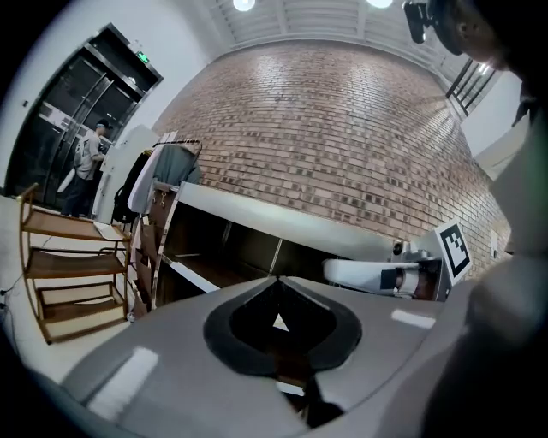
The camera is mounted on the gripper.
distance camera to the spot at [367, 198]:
0.775 meters
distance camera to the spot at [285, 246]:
0.743 meters
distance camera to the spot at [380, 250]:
0.278 meters
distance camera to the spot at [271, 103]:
1.106 meters
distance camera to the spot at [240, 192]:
0.983 meters
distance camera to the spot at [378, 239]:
0.284 meters
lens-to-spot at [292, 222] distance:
0.334 meters
